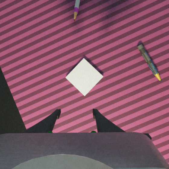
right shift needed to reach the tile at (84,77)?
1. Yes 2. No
1
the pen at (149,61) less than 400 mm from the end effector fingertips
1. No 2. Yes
2
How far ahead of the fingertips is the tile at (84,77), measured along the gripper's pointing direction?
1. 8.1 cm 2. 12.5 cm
2
